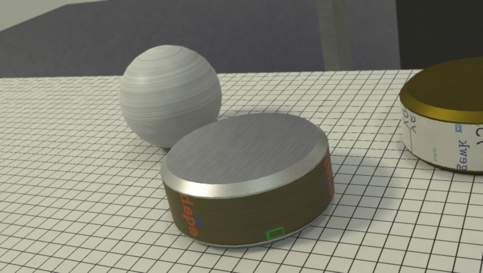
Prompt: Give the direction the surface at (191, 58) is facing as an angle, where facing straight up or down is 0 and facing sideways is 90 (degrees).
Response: about 38°

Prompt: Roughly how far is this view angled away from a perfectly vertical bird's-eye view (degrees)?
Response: about 66°

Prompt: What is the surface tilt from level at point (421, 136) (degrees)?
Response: about 90°

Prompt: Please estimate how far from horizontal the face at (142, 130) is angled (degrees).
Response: about 76°

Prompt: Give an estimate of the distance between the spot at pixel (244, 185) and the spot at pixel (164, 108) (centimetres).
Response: about 11.1 cm

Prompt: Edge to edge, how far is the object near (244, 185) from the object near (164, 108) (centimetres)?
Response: about 2.9 cm

